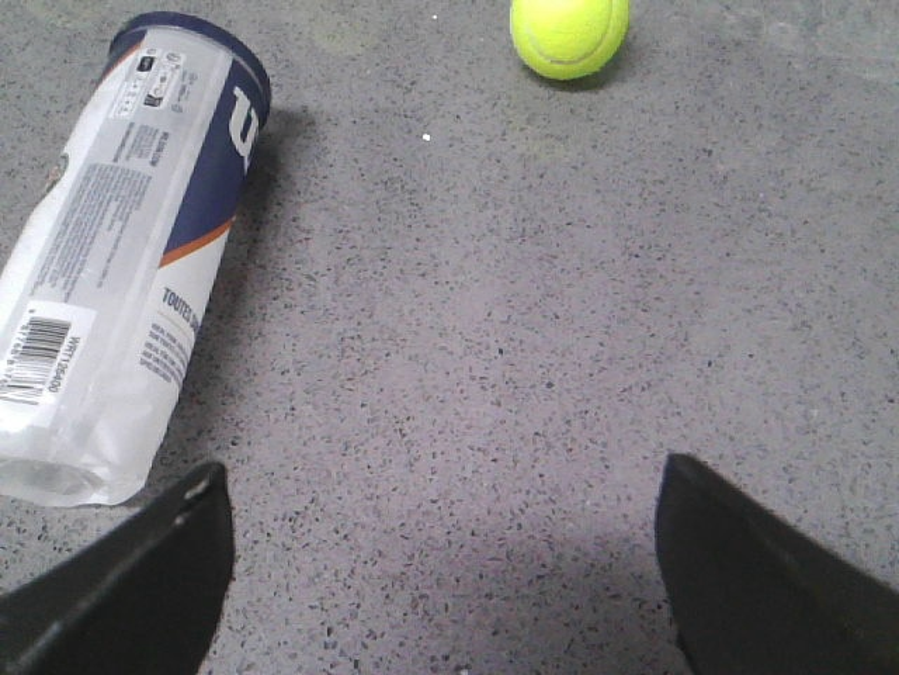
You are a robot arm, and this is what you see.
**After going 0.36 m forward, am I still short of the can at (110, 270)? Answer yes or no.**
no

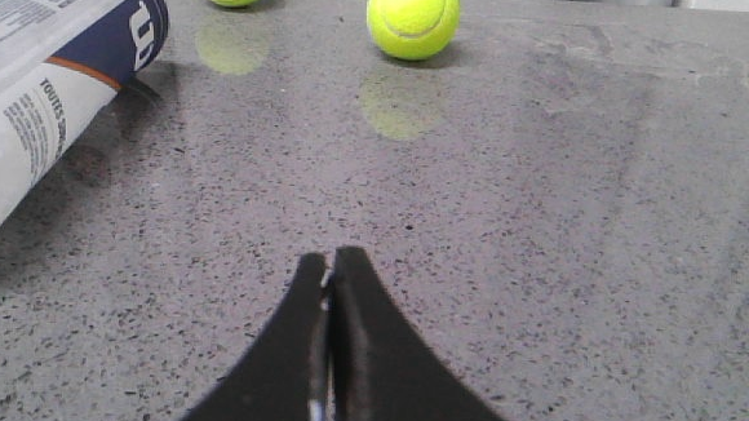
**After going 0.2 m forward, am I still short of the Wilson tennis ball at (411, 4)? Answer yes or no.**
yes

